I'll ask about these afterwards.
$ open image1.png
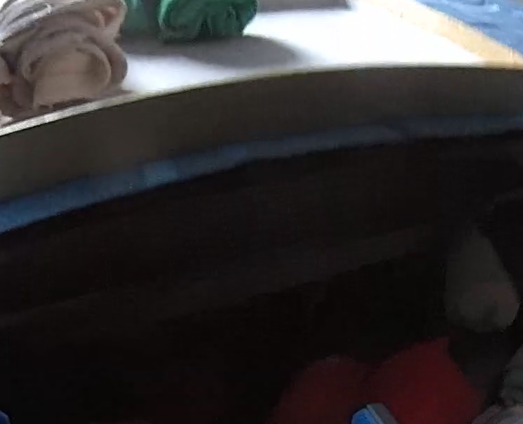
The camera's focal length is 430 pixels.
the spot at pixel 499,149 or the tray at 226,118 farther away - the spot at pixel 499,149
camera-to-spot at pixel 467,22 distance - 398 millimetres
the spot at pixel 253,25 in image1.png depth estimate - 330 millimetres
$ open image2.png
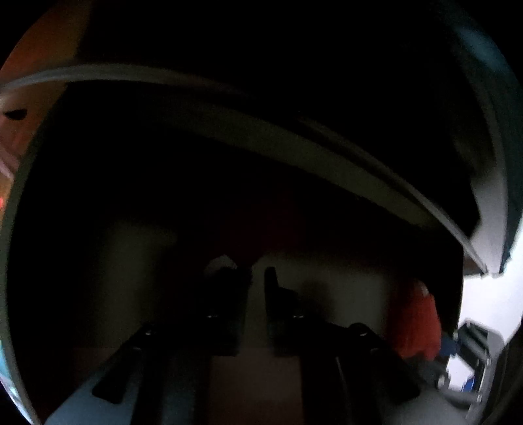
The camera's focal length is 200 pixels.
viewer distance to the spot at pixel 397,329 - 111 millimetres
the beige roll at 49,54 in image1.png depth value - 195 millimetres
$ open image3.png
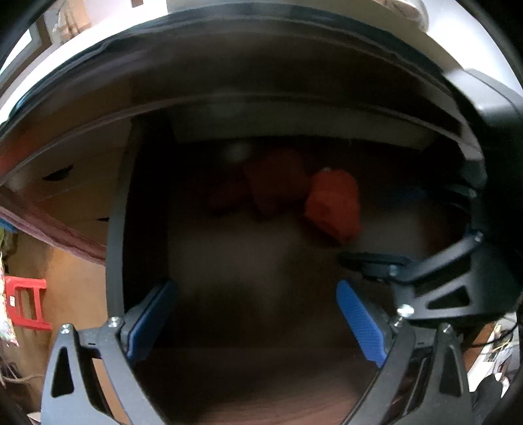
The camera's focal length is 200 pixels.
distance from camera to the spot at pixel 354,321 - 87 millimetres
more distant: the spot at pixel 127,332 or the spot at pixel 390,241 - the spot at pixel 390,241
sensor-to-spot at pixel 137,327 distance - 67 millimetres
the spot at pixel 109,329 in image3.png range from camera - 57 millimetres
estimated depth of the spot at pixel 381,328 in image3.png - 63 millimetres
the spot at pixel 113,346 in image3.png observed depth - 48 millimetres
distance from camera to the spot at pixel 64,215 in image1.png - 145 millimetres
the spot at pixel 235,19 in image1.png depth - 288 millimetres
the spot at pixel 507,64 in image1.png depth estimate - 199 millimetres
